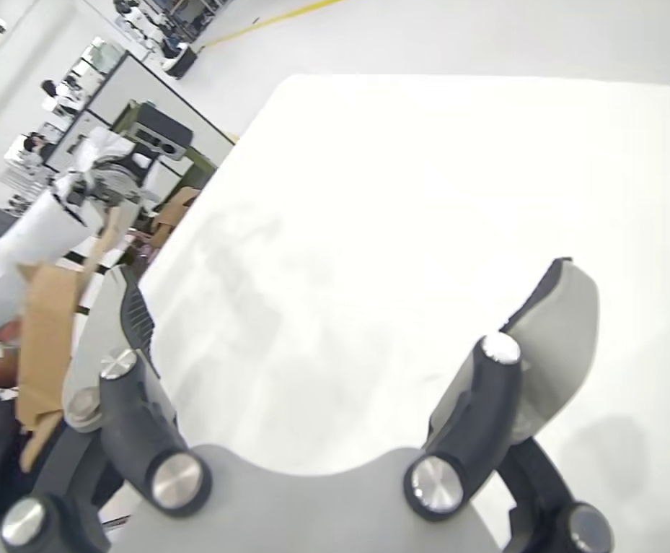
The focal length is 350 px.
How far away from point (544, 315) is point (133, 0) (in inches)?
244.55

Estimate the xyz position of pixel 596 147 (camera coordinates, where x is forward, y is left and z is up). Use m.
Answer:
(0.260, -0.207, 0.101)

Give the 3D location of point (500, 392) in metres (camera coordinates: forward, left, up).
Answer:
(0.072, -0.034, -0.024)

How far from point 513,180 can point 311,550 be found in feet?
1.03

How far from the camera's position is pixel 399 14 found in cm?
177.0

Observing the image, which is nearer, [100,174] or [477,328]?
[477,328]

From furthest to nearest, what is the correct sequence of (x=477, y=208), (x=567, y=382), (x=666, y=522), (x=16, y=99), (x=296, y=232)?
1. (x=16, y=99)
2. (x=296, y=232)
3. (x=477, y=208)
4. (x=666, y=522)
5. (x=567, y=382)

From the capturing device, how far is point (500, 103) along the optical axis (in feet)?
1.09

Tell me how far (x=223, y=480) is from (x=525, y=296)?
253 mm

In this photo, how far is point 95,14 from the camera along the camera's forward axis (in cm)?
441.9

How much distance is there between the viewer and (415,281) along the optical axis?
12.68 inches

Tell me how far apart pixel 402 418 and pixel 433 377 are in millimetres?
41

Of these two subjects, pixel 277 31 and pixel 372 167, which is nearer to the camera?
pixel 372 167

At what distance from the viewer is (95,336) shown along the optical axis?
92mm

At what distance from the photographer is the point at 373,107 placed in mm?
468

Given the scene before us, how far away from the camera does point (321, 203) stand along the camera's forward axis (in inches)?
18.03

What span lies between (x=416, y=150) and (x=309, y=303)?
0.704 feet

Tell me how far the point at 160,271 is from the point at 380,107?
1.813 feet

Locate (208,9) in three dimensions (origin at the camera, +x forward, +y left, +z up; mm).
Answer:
(4570, 1899, 3971)

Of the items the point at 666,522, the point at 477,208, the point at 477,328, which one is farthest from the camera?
the point at 477,208

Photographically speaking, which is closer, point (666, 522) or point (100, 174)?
point (666, 522)

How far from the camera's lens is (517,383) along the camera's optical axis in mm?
75

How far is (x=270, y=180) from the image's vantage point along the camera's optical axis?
0.57 meters
